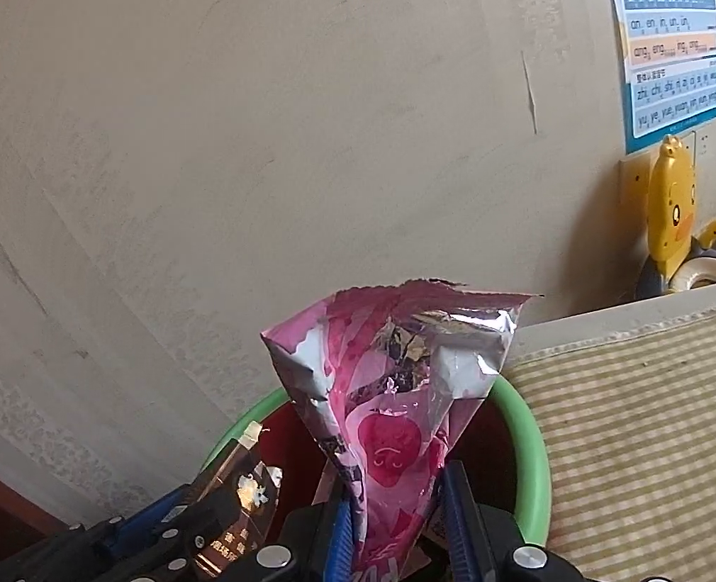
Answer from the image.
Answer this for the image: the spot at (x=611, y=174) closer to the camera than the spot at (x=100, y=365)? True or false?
false
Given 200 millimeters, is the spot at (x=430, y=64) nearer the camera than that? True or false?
false
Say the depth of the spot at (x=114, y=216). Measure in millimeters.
367
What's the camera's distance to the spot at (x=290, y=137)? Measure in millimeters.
404
